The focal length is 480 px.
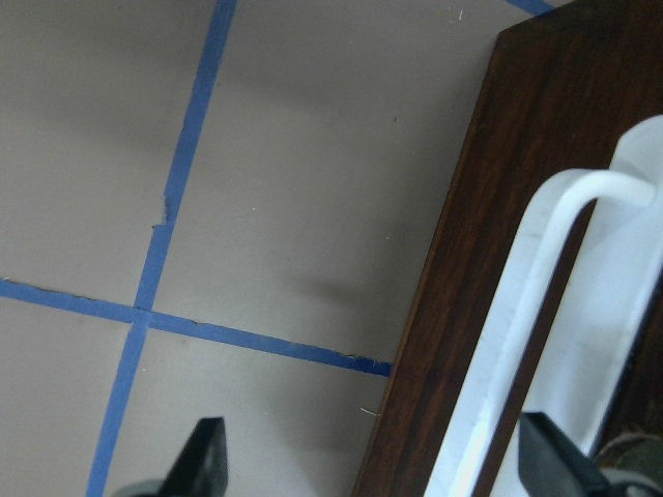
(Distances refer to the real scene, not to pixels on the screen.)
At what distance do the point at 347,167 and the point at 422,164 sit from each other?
0.155 feet

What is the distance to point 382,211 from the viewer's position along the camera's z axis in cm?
29.4

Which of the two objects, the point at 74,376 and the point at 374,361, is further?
the point at 374,361

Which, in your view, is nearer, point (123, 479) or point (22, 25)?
point (22, 25)

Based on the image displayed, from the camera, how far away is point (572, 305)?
152mm

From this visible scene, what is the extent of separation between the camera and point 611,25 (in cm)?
18.7

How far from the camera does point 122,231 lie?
261mm

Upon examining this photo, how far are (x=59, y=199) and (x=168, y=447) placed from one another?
0.160 meters

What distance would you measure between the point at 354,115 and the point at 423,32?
62mm

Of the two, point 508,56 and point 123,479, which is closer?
point 508,56

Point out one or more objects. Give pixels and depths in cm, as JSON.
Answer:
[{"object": "handle", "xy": [560, 310], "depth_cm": 15.7}]

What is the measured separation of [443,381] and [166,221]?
173mm

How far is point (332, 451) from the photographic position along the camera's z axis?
32.1 centimetres

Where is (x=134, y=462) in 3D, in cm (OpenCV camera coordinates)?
(-12.3, 13.2, 28.9)

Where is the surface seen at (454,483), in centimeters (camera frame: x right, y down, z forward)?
(3.5, 7.0, 14.1)

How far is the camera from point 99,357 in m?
0.272

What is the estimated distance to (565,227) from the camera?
0.132 meters

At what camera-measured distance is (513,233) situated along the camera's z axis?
0.728ft
